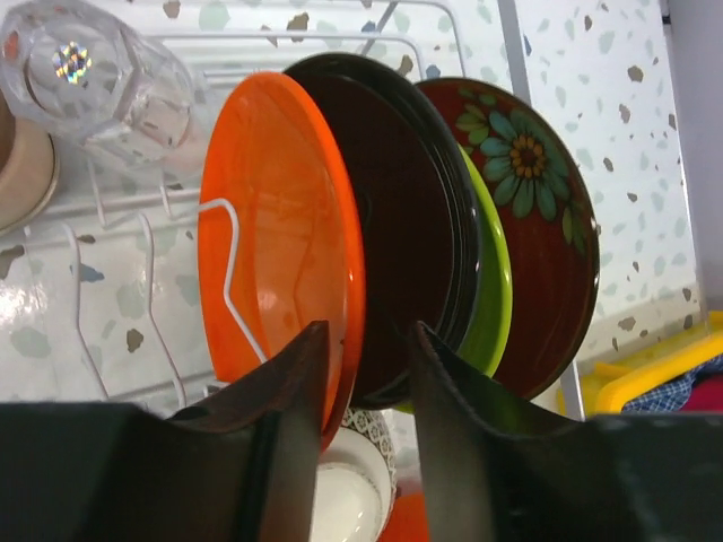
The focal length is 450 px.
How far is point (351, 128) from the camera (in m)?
0.17
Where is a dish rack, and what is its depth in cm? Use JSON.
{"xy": [98, 270], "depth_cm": 23.3}
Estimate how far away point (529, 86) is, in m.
0.34
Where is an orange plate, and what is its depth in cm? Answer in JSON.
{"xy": [275, 163], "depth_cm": 18.2}
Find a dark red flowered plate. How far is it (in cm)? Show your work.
Position in the image: (528, 169)
Edge pixels: (489, 85), (563, 368)
Apparent span = √((563 − 489)² + (368 − 85)²) = 293 px
True span ≈ 11.6 cm
Distance = focal length × true span ÷ apparent span = 450 × 11.6 ÷ 293 = 17.8 cm
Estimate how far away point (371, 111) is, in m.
0.16
